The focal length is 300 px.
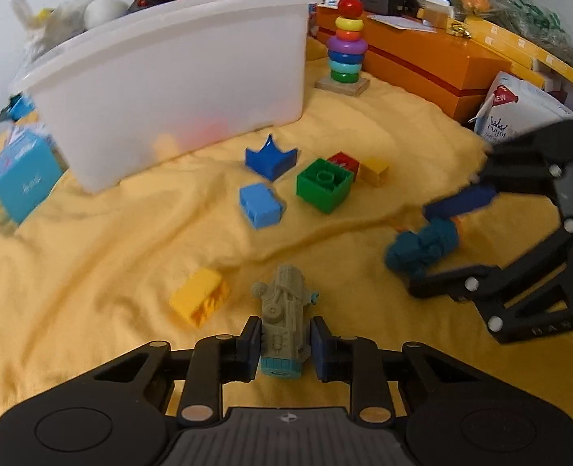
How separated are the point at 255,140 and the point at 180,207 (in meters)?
0.112

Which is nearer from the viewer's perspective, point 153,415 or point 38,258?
point 153,415

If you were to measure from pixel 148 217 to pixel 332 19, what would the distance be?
0.448 metres

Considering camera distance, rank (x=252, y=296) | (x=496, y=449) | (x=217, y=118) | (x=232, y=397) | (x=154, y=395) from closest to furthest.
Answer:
(x=496, y=449) < (x=154, y=395) < (x=232, y=397) < (x=252, y=296) < (x=217, y=118)

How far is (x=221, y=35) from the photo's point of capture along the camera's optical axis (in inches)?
7.86

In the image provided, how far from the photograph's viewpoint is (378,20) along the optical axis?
336 mm

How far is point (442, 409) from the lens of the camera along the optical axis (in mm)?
54

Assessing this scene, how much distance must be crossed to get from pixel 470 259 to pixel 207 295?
7.06 inches

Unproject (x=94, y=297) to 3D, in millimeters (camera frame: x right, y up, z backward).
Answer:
(-130, -41, -170)

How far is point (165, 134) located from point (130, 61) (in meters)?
0.080

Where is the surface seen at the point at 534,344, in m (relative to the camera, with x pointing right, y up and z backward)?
(0.169, -0.071, -0.141)

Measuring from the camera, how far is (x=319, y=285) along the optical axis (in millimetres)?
181

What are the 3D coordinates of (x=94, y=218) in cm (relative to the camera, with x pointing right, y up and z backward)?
(-15.8, 1.5, -21.3)

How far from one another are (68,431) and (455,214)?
222 mm

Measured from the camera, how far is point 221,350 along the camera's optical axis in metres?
0.098

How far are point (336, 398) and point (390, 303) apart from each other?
66 mm

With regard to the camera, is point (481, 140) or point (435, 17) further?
point (435, 17)

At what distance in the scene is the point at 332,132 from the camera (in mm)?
291

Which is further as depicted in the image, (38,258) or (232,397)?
(38,258)

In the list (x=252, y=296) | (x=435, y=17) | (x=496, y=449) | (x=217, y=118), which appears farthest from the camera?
(x=435, y=17)

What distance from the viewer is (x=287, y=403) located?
13.8 centimetres

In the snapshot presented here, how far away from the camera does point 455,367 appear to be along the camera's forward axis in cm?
7.4

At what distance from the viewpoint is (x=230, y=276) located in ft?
0.615
